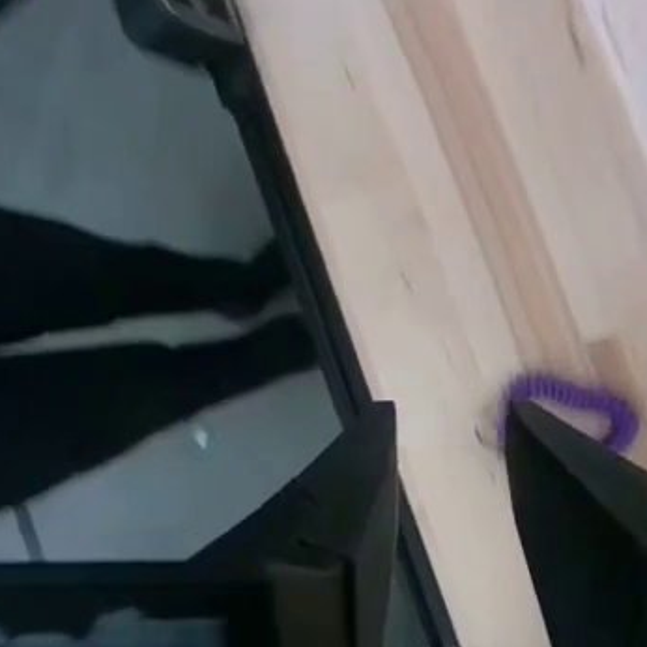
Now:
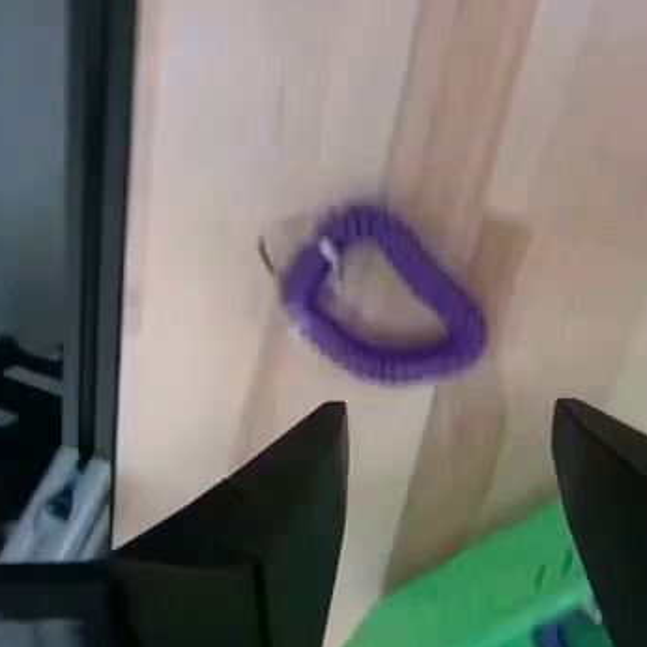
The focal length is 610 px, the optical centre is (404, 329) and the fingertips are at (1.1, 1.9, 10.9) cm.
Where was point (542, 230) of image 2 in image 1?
[623, 332]
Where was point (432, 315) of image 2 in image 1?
[598, 416]
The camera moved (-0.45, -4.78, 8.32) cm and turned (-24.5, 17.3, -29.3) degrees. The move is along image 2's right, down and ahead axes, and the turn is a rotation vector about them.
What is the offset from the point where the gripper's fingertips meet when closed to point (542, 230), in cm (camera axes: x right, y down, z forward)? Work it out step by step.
In image 1: (623, 332)
Lens distortion: small
With the camera's turn undone = (623, 332) rotated by (24.5, -17.3, 29.3) degrees = (480, 138)
Parallax in y = 138 − 230 = -92 px
Pixels from centre = 138 − 329 = -191 px
Depth = (focal length × move down − pixels from centre × move ahead) / parallax = (610 × (-4.78) − (-191) × 8.32) / (-92) = (-2915.8 − (-1589.12)) / (-92) = -1326.68 / (-92) = 14.4 cm
Right of the camera = (x − centre x) × depth / focal length = (542 − 404) × 14.4 / 610 = 3.3 cm
Down from the camera = (y − centre y) × depth / focal length = (230 − 329) × 14.4 / 610 = -2.3 cm
From the fingertips = (right, down, depth) − fingertips = (3.3, -2.3, 14.4) − (1.1, 1.9, 10.9) = (2.2, -4.2, 3.5) cm
Between the fingers? no
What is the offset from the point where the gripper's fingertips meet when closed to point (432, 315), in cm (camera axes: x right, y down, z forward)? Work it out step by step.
In image 1: (598, 416)
Lens distortion: small
With the camera's turn undone = (598, 416) rotated by (24.5, -17.3, 29.3) degrees = (415, 198)
Parallax in y = 198 − 315 = -117 px
Pixels from centre = 198 − 329 = -131 px
Depth = (focal length × move down − pixels from centre × move ahead) / parallax = (610 × (-4.78) − (-131) × 8.32) / (-117) = (-2915.8 − (-1089.92)) / (-117) = -1825.88 / (-117) = 15.6 cm
Right of the camera = (x − centre x) × depth / focal length = (432 − 404) × 15.6 / 610 = 0.7 cm
Down from the camera = (y − centre y) × depth / focal length = (315 − 329) × 15.6 / 610 = -0.4 cm
From the fingertips = (right, down, depth) − fingertips = (0.7, -0.4, 15.6) − (1.1, 1.9, 10.9) = (-0.4, -2.3, 4.7) cm
Between the fingers? no
